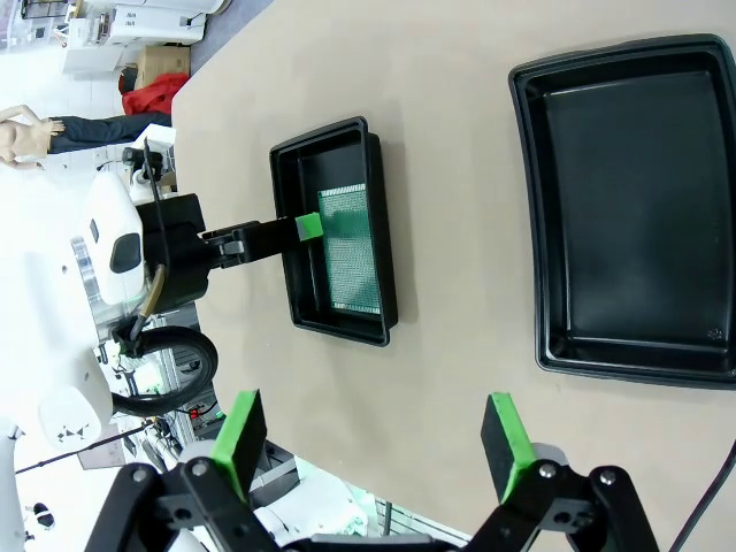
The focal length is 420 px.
depth of pixel 71,93
Answer in cm. A rough figure will do.
The distance between the camera and pixel 71,93 comes out to 235 cm.
how far pixel 128,278 from pixel 120,63
Answer in cm. A rough figure will do.
In the real scene, pixel 128,278 and pixel 120,63 are separated by 327 cm, point to point.
Let me check the distance from pixel 613,506 to pixel 71,93. Answer in cm. A rough figure will do.
Taking depth into account, pixel 613,506 and pixel 71,93 are 364 cm apart.
What's the camera's distance to pixel 120,63, in cm? A rough figure will do.
The distance between the camera and pixel 120,63 comes out to 243 cm.
the depth at pixel 613,506, in cm? A rough figure will do.
The depth at pixel 613,506 is 7 cm.
Let me know the depth of pixel 150,390. Answer in cm. A rough figure will do.
The distance from the camera to pixel 150,390 is 152 cm.
What is the depth value of pixel 553,193, in cm? A rough figure will do.
Measured from the camera, pixel 553,193 is 23 cm away.
How far does the camera sit from pixel 128,278, in cm? A rough figure will do.
As far as I can tell, pixel 128,278 is 25 cm from the camera.
